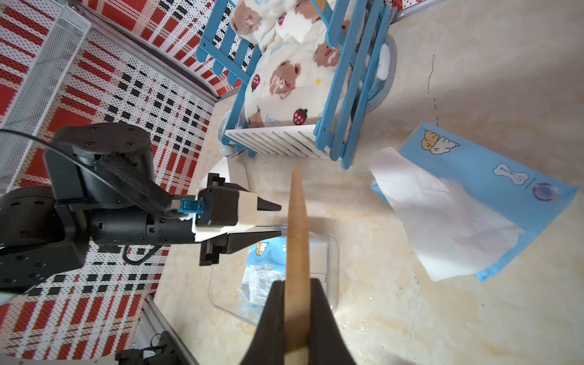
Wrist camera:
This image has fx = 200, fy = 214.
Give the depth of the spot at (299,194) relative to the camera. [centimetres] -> Around 9.7 cm.
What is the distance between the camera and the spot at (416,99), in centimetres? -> I'd estimate 32.2 cm.
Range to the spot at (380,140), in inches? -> Somewhere near 13.4 in.
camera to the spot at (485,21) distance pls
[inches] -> Its depth is about 11.5 in.
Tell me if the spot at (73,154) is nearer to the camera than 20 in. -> Yes
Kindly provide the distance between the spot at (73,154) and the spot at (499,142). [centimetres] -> Around 44.0 cm, point to point.
